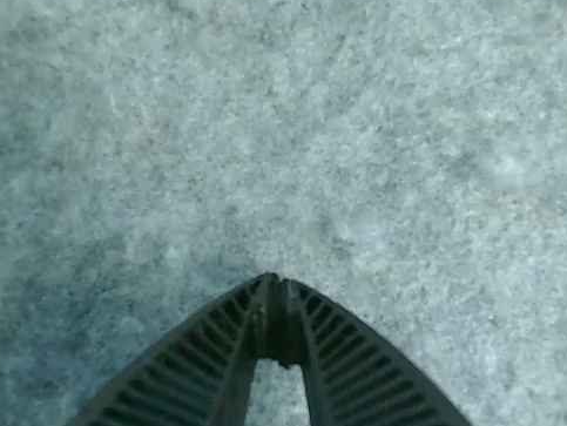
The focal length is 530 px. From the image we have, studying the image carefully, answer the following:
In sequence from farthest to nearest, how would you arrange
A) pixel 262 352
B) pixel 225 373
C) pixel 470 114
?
pixel 470 114
pixel 262 352
pixel 225 373

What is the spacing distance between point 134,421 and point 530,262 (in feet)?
0.327

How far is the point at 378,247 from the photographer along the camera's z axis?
0.448 feet

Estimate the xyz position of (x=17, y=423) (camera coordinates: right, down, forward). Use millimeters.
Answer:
(-67, 53, 139)

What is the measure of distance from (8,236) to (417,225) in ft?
0.354

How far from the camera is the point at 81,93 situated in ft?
0.488

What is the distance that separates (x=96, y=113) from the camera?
148mm

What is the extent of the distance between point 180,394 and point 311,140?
0.075 m

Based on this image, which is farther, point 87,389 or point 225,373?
point 87,389

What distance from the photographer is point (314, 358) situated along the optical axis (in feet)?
0.322

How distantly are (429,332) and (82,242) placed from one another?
0.093 m

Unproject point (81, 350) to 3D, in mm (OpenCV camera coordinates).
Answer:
(-51, 35, 140)

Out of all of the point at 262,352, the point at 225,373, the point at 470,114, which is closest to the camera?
the point at 225,373

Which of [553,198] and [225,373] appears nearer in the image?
[225,373]

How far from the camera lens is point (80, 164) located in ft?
0.480

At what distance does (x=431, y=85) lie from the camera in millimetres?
140

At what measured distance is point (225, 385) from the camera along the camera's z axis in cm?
9.2

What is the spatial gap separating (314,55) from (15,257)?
0.315 ft

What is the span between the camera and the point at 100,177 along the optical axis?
5.72 inches

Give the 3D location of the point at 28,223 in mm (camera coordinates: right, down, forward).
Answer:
(-68, 3, 146)

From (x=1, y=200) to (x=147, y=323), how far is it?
5.2 centimetres

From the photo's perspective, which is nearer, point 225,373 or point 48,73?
point 225,373

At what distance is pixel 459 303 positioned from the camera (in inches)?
5.24
